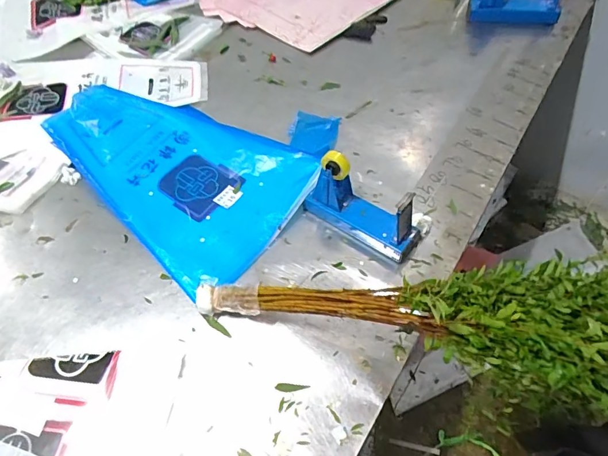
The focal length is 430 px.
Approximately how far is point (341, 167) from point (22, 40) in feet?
3.143

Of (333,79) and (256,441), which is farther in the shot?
(333,79)

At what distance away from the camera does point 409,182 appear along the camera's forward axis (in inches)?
31.50

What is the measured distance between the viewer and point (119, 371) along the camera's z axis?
0.619 m

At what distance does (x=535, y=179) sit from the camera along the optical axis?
1.636 meters

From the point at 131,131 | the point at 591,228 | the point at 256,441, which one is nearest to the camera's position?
the point at 256,441

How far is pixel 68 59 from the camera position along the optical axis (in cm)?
107.4

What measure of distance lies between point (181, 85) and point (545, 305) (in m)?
0.846

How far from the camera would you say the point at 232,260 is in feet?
2.362

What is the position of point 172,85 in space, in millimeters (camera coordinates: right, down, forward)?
(-298, -321, 972)

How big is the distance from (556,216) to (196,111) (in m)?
1.472

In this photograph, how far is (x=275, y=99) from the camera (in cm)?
93.2

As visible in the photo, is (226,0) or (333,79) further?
(226,0)

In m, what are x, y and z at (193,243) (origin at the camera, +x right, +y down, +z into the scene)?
(-0.188, 0.027, 0.734)

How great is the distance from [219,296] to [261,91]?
0.516 m

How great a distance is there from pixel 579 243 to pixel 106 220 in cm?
158.3

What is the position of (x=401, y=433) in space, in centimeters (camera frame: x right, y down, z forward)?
(29.0, 61.4, 128.2)

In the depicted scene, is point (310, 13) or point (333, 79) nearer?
point (333, 79)

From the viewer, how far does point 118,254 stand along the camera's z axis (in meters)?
0.734

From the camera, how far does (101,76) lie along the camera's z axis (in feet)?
3.248

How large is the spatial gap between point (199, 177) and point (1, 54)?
690 millimetres

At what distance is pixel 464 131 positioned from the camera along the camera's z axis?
87.2 centimetres

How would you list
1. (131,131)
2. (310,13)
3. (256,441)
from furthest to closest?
(310,13) > (131,131) > (256,441)
